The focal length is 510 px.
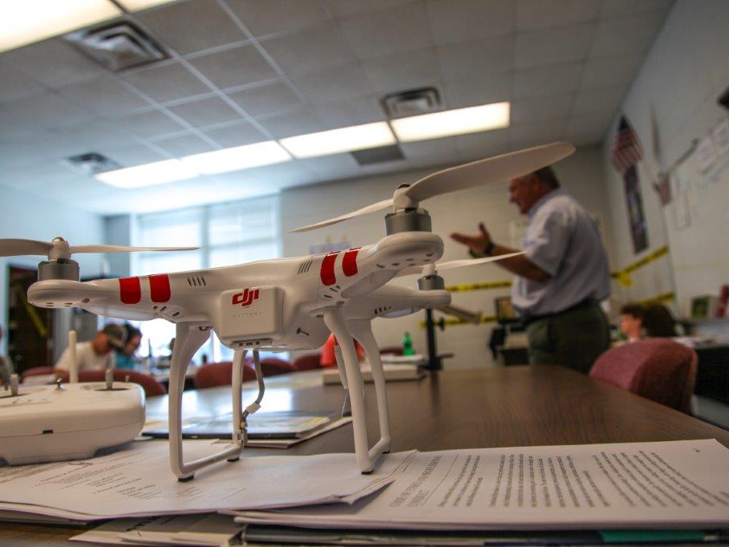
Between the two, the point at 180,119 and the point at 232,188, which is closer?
the point at 180,119

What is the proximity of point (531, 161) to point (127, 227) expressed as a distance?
23.6ft

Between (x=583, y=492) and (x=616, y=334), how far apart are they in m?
4.93

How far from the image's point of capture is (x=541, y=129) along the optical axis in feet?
16.2

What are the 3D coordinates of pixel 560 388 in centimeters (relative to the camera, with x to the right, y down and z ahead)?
(40, 23, 104)

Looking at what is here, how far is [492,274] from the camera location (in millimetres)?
5608

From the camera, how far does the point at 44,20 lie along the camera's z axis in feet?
9.58

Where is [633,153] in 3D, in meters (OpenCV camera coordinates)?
(2.26, -1.01, 4.30)

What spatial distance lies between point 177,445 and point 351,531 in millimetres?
220

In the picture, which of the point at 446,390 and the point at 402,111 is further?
the point at 402,111

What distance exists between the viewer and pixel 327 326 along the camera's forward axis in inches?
18.6

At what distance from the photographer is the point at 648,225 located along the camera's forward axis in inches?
163

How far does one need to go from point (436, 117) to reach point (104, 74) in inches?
104

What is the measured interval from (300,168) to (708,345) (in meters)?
4.18

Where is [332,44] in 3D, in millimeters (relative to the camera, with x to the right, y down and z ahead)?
(-212, -1502, 3327)

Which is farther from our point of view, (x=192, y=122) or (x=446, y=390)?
(x=192, y=122)

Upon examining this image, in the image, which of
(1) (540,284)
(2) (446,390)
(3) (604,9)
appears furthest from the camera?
(3) (604,9)

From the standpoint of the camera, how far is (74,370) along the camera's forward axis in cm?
86

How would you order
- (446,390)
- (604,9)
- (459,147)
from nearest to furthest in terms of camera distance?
(446,390) < (604,9) < (459,147)

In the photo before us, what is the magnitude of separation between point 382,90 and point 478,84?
2.46 feet

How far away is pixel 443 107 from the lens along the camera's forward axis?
430 centimetres

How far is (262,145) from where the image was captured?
4.84 meters

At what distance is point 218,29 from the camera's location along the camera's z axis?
3.08m
